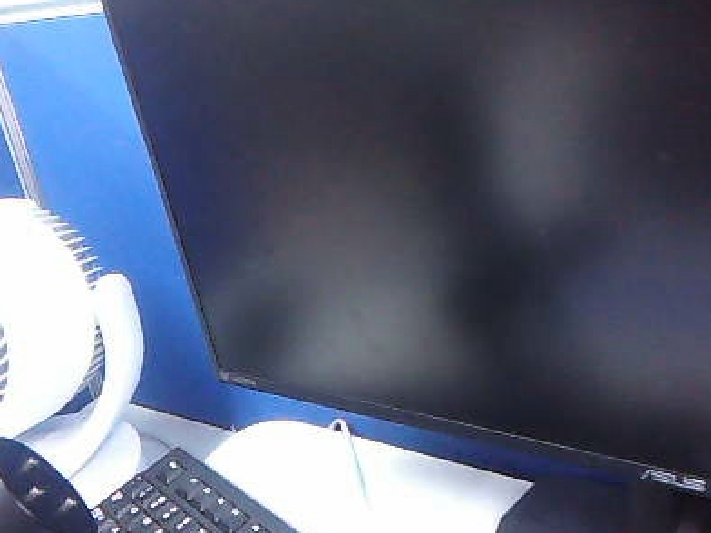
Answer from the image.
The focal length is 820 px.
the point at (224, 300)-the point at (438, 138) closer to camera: the point at (438, 138)
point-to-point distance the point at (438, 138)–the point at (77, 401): 46.6 cm
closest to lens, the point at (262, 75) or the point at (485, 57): the point at (485, 57)
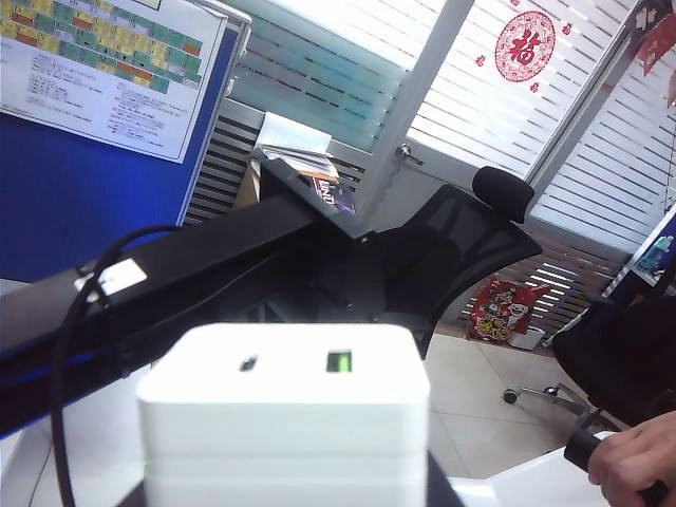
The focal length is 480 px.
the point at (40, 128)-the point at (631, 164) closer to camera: the point at (40, 128)
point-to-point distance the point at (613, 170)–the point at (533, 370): 115.7 cm
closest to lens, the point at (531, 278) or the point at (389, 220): the point at (389, 220)
